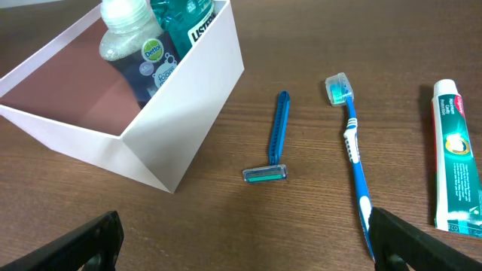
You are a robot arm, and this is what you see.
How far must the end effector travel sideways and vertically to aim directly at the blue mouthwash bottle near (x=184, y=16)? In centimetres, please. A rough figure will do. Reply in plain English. 5 cm left and 8 cm up in the gripper frame.
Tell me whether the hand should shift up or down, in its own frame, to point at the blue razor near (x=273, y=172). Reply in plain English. To aim directly at the blue razor near (x=273, y=172), the end effector must shift, in its own frame, down.
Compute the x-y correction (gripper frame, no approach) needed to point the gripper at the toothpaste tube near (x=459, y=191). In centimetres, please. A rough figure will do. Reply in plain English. To center the toothpaste tube near (x=459, y=191) on the tool axis, the gripper moves 16 cm right and 4 cm down.
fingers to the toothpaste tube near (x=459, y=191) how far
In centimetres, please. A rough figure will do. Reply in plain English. That's about 18 cm.
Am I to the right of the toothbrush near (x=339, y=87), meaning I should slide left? No
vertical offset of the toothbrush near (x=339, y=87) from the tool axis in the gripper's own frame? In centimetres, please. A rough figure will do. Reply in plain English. Target offset 1 cm up.
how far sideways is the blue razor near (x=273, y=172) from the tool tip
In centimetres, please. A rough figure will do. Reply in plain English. Estimate: 3 cm right.
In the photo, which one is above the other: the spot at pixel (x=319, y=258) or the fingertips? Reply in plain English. The fingertips appear above the spot at pixel (x=319, y=258) in the photo.
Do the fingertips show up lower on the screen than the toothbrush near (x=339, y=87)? Yes.
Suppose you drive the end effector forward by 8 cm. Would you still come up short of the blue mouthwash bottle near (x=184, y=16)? Yes
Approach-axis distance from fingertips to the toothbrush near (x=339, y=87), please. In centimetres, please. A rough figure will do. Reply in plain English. Approximately 19 cm.
